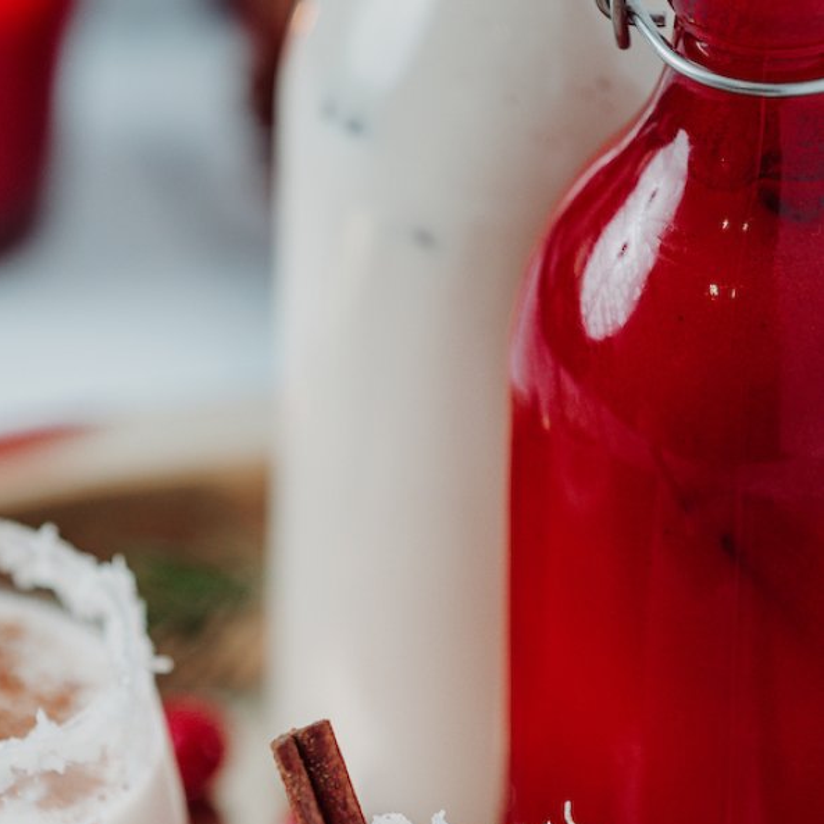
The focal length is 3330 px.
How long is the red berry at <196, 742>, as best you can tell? 2.0 cm
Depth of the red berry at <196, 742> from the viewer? 62.3 cm
